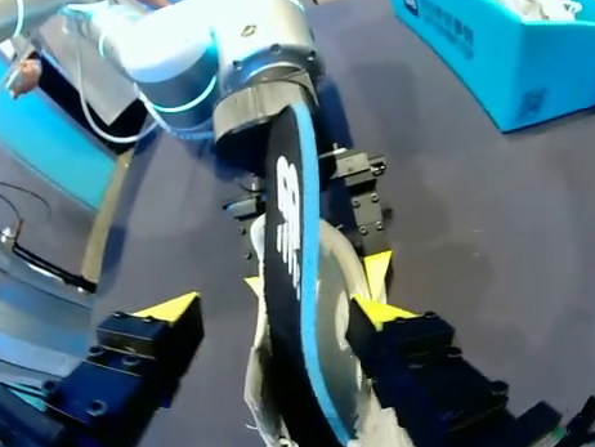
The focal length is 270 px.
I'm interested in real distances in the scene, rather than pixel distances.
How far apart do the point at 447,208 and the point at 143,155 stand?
1.834 ft

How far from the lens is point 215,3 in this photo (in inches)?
7.98

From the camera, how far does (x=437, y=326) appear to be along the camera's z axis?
0.079 metres

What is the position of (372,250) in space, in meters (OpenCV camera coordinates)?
(0.053, 0.019, 0.186)

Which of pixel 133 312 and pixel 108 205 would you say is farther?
pixel 108 205

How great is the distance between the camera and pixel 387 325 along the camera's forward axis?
0.283 ft

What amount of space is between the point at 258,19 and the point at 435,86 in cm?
24.8

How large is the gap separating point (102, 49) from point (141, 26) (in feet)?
0.635

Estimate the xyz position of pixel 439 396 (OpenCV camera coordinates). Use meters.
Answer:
(0.037, 0.045, 0.052)

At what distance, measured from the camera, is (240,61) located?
7.37 inches

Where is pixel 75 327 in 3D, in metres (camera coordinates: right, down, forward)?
(-0.577, 0.299, 0.502)

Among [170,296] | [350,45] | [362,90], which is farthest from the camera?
[350,45]

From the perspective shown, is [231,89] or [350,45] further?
[350,45]

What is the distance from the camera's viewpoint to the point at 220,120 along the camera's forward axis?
14.4cm

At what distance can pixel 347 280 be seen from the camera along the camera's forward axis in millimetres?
165

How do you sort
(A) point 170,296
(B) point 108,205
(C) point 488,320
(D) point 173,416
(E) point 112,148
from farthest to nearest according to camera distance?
(E) point 112,148
(B) point 108,205
(A) point 170,296
(D) point 173,416
(C) point 488,320

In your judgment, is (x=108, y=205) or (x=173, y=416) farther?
(x=108, y=205)

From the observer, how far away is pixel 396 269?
0.757ft

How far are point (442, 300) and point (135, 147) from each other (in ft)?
2.126

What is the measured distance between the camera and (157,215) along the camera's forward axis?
387 millimetres

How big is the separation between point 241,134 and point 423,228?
0.184m

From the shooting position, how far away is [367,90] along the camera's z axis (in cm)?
33.6
